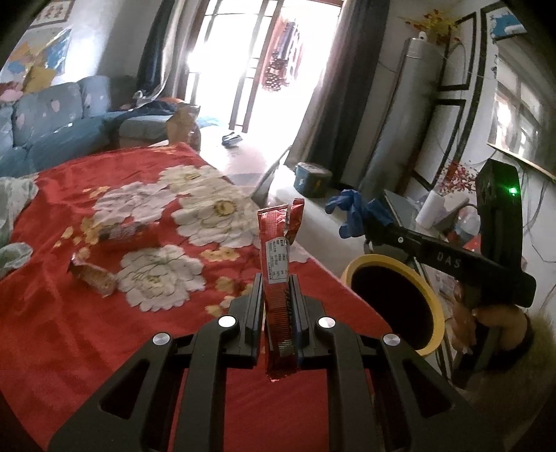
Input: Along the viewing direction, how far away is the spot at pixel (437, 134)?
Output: Looks like 1.260 m.
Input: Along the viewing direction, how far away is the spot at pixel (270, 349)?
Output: Looks like 0.088 m.
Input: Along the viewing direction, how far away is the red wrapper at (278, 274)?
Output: Looks like 0.103 m.
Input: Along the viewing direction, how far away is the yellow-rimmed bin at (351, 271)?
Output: Looks like 0.404 m.
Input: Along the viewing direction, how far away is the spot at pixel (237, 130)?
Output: Looks like 2.345 m.
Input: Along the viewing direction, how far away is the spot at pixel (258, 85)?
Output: Looks like 2.032 m.
